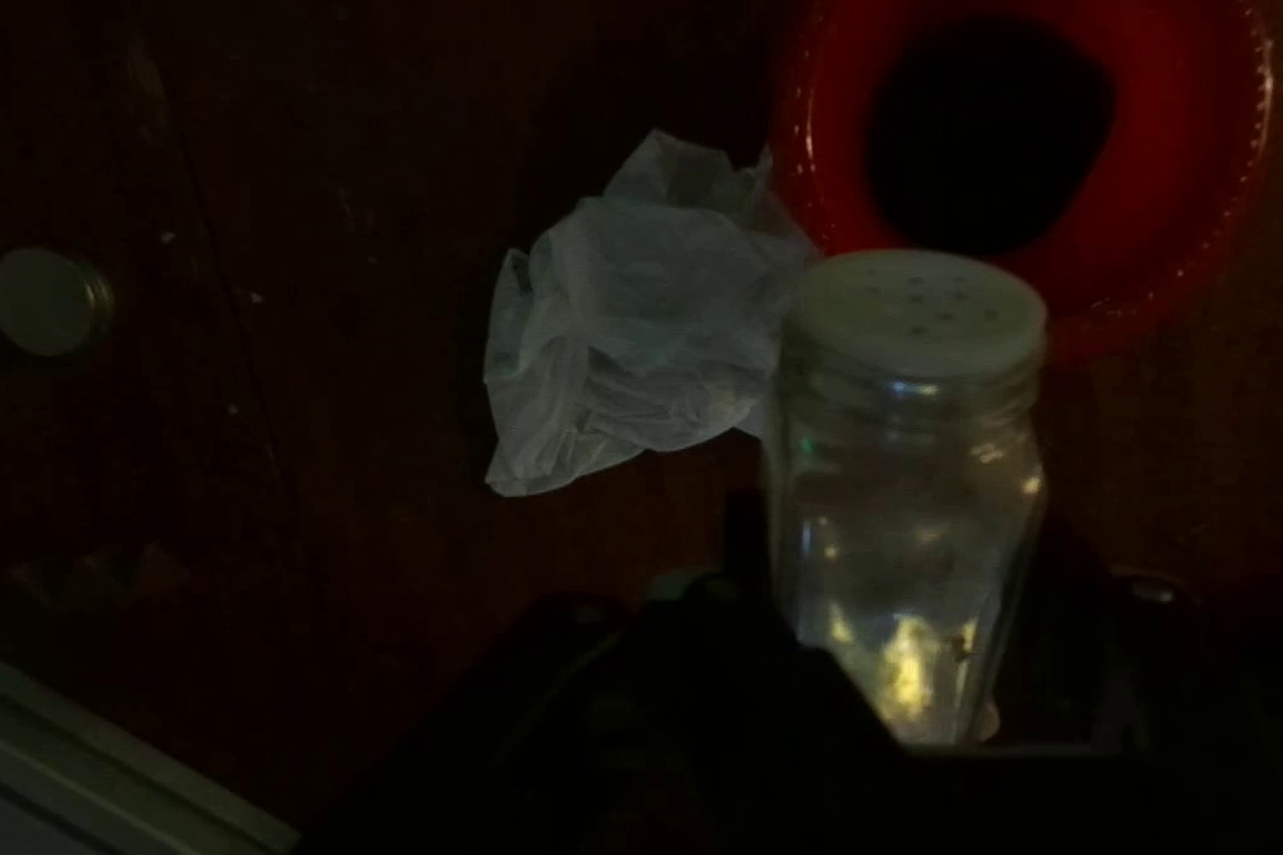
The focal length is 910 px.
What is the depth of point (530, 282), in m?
0.34
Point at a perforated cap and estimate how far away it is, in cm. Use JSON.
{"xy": [928, 313], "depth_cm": 14.7}
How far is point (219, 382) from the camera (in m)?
0.37
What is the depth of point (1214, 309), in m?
0.33
